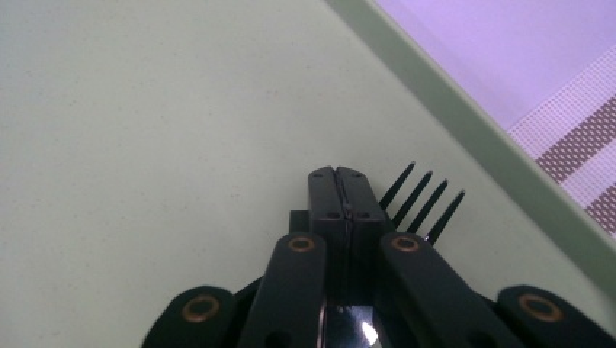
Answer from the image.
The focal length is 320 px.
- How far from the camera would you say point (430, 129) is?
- 120 mm
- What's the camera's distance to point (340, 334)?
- 85 mm
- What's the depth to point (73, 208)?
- 120 mm
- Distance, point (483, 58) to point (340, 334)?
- 120 mm
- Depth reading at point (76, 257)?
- 116 mm
